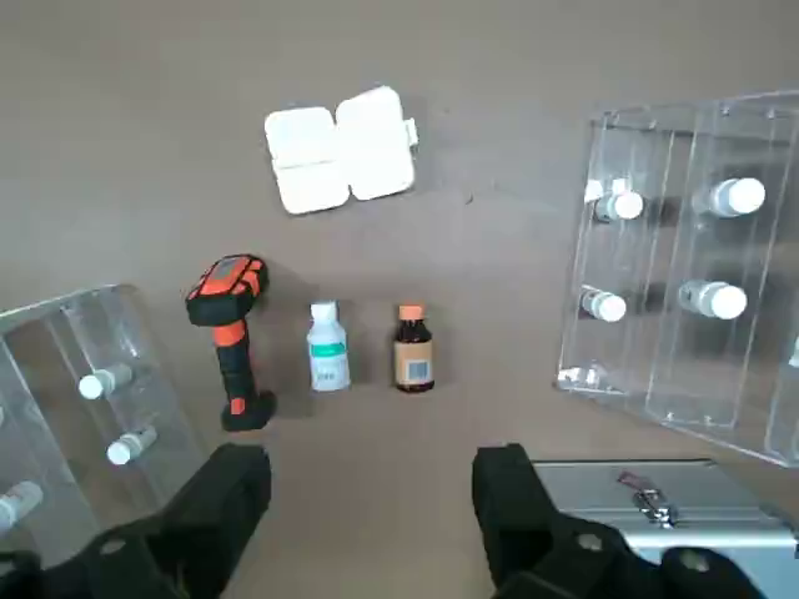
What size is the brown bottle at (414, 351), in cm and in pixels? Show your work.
True size ≈ 9.8 cm
Endpoints: (414, 305), (414, 392)
Size in pixels = 392 − 305 = 87 px
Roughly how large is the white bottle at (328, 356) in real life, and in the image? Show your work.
True size ≈ 10.0 cm
Endpoints: (323, 302), (332, 390)
Size in pixels = √((332 − 323)² + (390 − 302)²) = 88 px
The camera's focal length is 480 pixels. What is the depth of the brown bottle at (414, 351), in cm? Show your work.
Depth = focal length × true size / size in pixels = 480 × 9.8 / 87 = 54.1 cm
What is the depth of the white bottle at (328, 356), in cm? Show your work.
Depth = focal length × true size / size in pixels = 480 × 10.0 / 88 = 54.5 cm
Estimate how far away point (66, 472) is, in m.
0.532
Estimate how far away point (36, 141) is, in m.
0.560
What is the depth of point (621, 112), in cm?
52.7
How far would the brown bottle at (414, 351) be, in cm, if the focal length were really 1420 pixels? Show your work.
Depth = focal length × true size / size in pixels = 1420 × 9.8 / 87 = 160.0 cm
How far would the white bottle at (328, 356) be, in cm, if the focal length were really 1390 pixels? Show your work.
Depth = focal length × true size / size in pixels = 1390 × 10.0 / 88 = 158.0 cm
